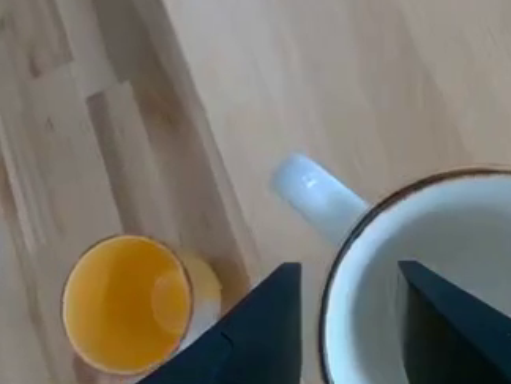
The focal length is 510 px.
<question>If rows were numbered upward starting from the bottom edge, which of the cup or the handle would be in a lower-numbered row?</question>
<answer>the cup</answer>
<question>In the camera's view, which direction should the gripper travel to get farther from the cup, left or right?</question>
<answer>right</answer>
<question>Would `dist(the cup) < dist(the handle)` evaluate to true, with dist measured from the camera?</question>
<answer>no</answer>
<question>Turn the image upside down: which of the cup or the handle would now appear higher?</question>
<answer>the cup</answer>
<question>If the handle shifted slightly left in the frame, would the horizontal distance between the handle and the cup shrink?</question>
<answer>yes</answer>
